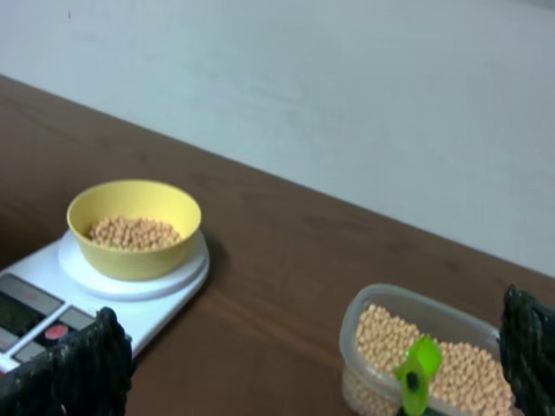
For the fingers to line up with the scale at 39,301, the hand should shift 22.7 centimetres to the left.
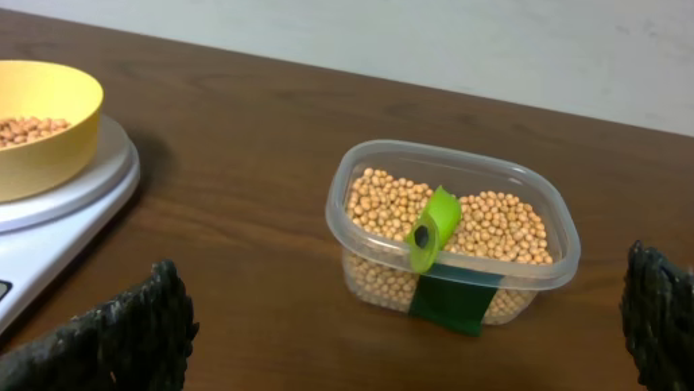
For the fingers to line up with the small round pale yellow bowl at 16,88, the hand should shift 27.0 centimetres to the left.
